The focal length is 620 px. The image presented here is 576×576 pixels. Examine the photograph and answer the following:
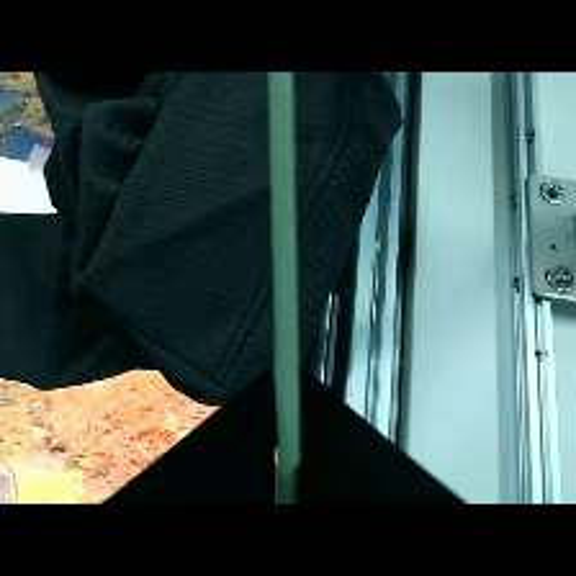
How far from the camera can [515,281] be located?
1.395 ft

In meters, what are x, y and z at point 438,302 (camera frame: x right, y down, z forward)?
(0.114, 0.003, 0.416)

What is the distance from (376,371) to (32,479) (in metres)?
0.21

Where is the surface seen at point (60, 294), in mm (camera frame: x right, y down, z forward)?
(-128, -2, 381)

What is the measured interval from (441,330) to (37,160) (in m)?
0.29

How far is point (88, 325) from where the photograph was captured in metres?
0.38

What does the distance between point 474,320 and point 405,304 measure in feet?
0.16

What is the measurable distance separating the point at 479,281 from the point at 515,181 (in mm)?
86

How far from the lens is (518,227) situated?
438mm

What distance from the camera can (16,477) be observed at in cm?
34.3

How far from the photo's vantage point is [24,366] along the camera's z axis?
14.35 inches

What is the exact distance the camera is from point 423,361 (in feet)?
1.31

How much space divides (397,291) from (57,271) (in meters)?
0.22

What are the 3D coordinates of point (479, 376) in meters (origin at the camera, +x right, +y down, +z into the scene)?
(0.137, 0.051, 0.401)

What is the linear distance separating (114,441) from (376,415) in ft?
0.52

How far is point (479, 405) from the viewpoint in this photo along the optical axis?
15.50 inches

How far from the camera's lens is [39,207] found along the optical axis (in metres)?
0.40

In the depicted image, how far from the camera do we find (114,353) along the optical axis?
372mm
